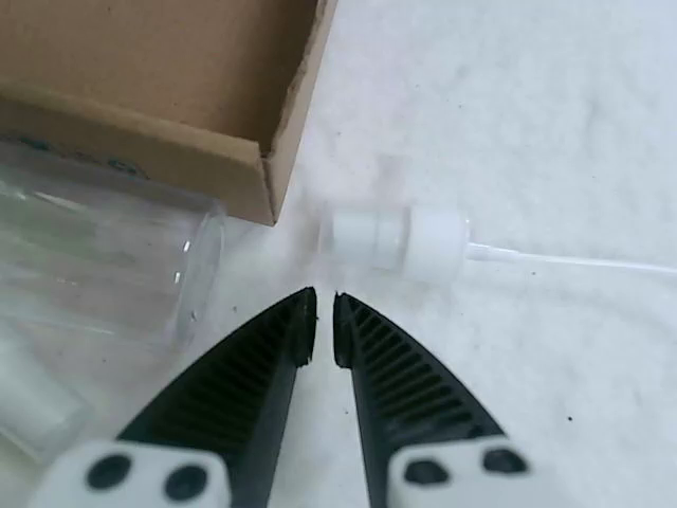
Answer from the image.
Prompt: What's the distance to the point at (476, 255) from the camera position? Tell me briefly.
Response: Along the camera's viewing axis, the point at (476, 255) is 16.1 cm out.

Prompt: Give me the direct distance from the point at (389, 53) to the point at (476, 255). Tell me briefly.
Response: distance from the point at (389, 53) to the point at (476, 255) is roughly 8.2 cm

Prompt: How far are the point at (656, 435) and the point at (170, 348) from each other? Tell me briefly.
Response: Measured in 3D, the distance from the point at (656, 435) to the point at (170, 348) is 15.6 cm.

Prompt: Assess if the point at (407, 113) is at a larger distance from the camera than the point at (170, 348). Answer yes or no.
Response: yes

